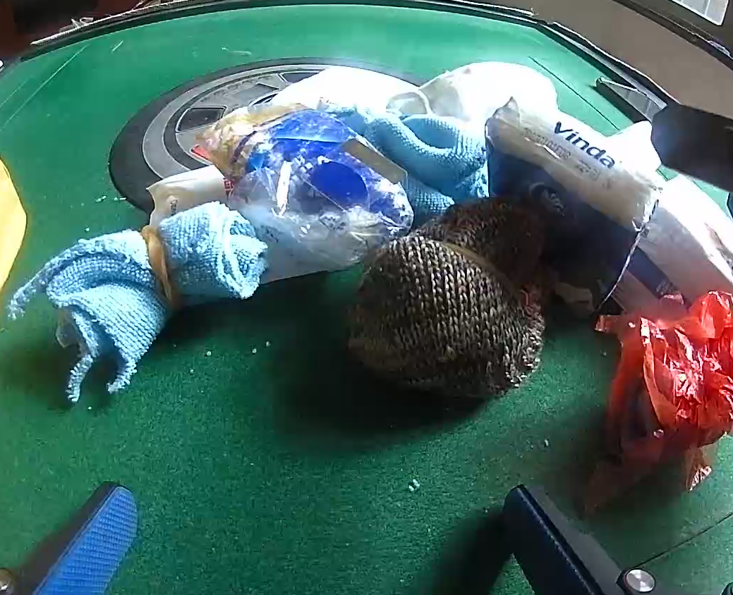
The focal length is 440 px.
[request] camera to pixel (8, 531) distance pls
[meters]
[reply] 0.082 m
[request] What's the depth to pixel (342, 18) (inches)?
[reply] 17.1 in
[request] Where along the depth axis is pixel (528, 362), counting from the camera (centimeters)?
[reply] 11.5 cm
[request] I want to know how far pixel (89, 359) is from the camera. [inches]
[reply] 4.3 in
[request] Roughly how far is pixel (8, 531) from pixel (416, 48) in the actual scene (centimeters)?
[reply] 44.4 cm
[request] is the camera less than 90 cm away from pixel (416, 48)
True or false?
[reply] true
